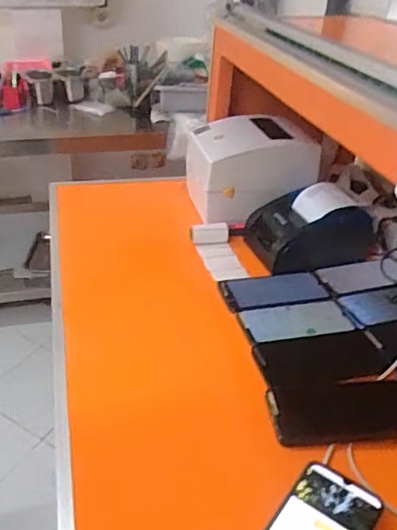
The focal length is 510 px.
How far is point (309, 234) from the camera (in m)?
0.832
